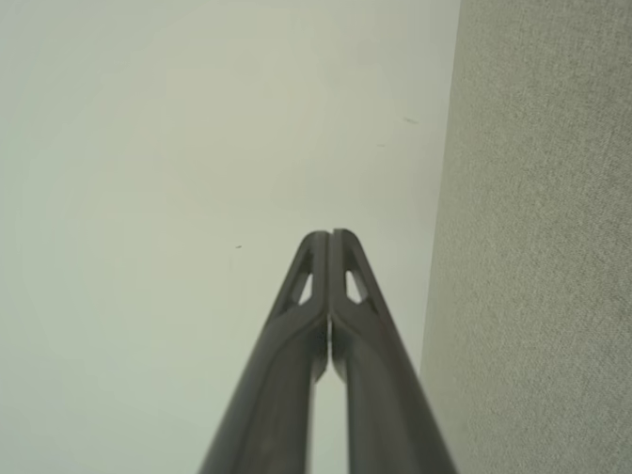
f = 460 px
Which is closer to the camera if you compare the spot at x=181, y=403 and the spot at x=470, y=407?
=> spot at x=470, y=407
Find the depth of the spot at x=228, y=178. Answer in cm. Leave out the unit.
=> 62.5
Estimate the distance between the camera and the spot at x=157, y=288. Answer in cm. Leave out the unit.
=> 66.0
